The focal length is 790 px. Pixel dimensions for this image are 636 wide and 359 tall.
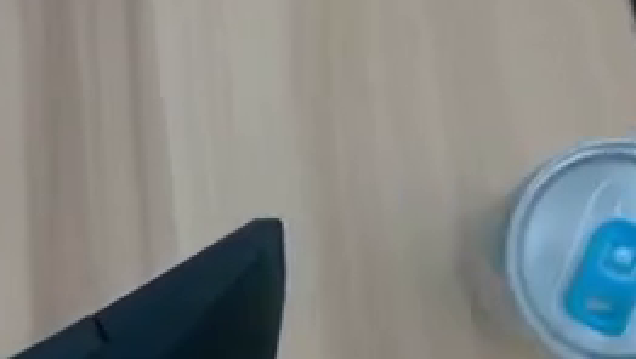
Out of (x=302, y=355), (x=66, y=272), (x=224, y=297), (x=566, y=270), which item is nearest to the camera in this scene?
(x=224, y=297)

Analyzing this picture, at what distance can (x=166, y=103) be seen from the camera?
32.4 cm

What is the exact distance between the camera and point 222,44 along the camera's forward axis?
1.066 feet

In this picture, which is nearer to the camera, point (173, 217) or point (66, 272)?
point (173, 217)

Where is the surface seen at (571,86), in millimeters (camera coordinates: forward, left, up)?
(308, -103, 38)

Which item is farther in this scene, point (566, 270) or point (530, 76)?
point (530, 76)

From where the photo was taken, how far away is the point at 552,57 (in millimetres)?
311

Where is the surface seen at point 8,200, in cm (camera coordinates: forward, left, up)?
(37.2, 13.5, -0.8)

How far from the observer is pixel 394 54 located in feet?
1.041

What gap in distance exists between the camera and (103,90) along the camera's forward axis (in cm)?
37.5

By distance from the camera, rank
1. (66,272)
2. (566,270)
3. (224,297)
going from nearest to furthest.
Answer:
(224,297)
(566,270)
(66,272)

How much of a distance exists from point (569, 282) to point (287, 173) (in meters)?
0.161

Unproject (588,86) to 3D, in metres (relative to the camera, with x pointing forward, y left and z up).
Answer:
(0.308, -0.110, 0.038)

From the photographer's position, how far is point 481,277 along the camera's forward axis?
302mm

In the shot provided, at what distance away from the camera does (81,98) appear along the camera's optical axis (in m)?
0.375

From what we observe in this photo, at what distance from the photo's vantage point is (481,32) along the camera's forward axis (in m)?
0.315

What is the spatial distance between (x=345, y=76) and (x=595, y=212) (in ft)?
0.530

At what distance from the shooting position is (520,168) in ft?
1.004

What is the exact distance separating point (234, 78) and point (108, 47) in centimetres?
8.6

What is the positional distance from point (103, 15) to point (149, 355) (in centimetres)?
33.3

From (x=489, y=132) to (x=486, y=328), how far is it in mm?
76

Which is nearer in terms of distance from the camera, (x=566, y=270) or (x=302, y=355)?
(x=566, y=270)

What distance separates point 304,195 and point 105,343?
0.790ft
